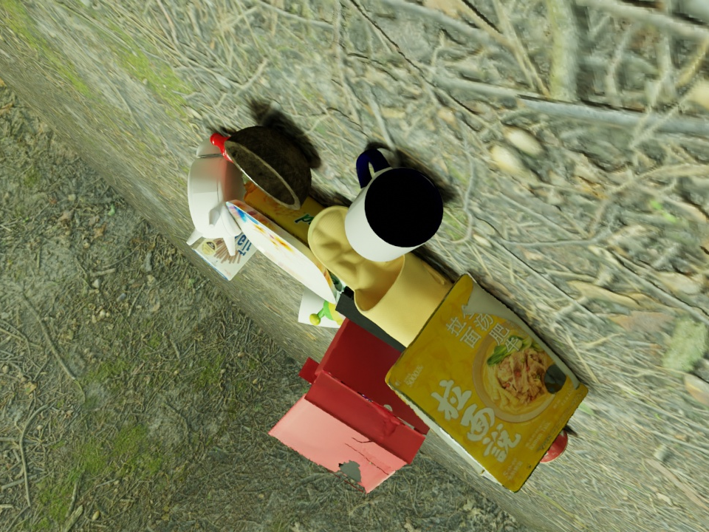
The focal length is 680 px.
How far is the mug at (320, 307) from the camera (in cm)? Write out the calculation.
Endpoints: (299, 307), (344, 318)
Actual size ≈ 9.2 cm
Size in pixels = √((344 - 299)² + (318 - 307)²) = 46 px
Depth = focal length · actual size / size in pixels = 680 · 9.2 / 46 = 136.0 cm
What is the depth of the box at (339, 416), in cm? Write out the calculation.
Endpoints: (300, 370), (422, 444)
Actual size ≈ 23.8 cm
Size in pixels = √((422 - 300)² + (444 - 370)²) = 143 px
Depth = focal length · actual size / size in pixels = 680 · 23.8 / 143 = 113.2 cm
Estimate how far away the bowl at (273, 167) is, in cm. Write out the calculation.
Endpoints: (231, 133), (304, 202)
Actual size ≈ 12.3 cm
Size in pixels = √((304 - 231)² + (202 - 133)²) = 100 px
Depth = focal length · actual size / size in pixels = 680 · 12.3 / 100 = 83.6 cm
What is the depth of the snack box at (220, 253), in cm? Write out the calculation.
Endpoints: (193, 231), (238, 272)
Actual size ≈ 10.3 cm
Size in pixels = √((238 - 193)² + (272 - 231)²) = 61 px
Depth = focal length · actual size / size in pixels = 680 · 10.3 / 61 = 114.8 cm
